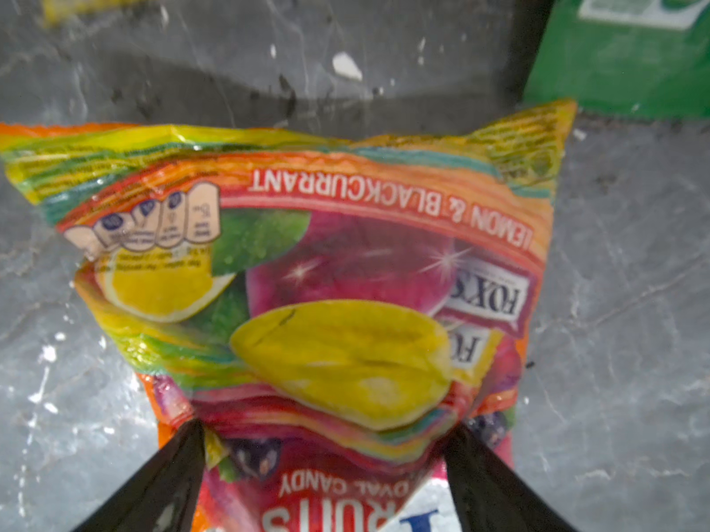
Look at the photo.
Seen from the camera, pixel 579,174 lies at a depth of 10.3 centimeters.
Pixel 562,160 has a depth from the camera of 10.1 centimeters.
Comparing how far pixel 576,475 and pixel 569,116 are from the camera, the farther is pixel 576,475.
